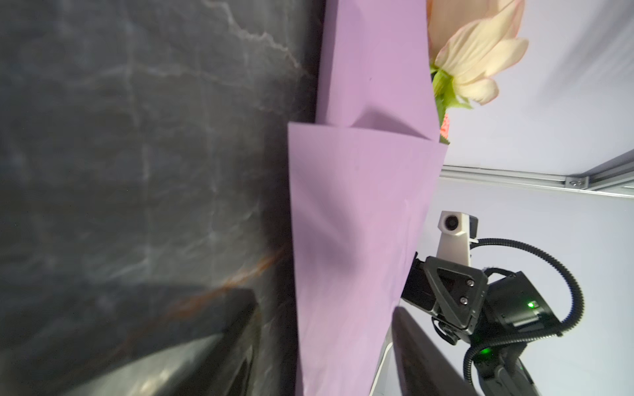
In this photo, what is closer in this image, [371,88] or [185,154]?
[185,154]

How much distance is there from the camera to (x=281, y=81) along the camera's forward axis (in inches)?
3.54

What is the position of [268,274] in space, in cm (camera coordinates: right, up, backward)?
(-2.5, -3.5, -10.4)

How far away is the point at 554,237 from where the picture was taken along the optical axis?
1.949 feet

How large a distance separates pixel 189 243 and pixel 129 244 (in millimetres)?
15

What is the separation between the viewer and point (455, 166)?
700 mm

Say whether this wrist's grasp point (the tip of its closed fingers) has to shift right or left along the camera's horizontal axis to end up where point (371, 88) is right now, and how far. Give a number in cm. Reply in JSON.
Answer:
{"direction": "right", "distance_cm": 2.3}

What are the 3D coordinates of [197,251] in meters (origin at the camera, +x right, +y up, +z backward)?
(-0.040, -0.017, -0.071)

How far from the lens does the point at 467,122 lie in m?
0.422

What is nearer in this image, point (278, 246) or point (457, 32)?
point (278, 246)

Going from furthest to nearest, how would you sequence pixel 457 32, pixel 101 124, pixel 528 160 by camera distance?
1. pixel 528 160
2. pixel 457 32
3. pixel 101 124

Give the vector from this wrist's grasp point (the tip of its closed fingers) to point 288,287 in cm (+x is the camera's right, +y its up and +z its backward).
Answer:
(-1.7, 0.4, -2.6)

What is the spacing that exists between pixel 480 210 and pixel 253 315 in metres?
0.770

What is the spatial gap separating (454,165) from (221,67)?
77.1 cm

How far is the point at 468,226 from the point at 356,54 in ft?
1.009

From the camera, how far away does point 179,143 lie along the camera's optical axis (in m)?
0.062

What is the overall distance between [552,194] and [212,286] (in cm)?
84.7

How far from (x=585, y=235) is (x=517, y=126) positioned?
414 mm

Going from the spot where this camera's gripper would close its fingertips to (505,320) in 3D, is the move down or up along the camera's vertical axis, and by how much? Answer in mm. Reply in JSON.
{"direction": "down", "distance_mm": 105}

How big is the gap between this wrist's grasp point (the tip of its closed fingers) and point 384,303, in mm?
101

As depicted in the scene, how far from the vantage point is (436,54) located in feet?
0.490

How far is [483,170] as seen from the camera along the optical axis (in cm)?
66.7

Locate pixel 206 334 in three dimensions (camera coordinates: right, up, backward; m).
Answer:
(-0.041, -0.046, -0.079)

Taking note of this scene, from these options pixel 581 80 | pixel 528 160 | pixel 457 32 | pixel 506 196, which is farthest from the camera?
pixel 506 196

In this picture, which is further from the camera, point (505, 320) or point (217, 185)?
point (505, 320)

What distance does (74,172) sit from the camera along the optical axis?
0.045 metres

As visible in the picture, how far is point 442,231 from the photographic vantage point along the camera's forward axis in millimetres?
328
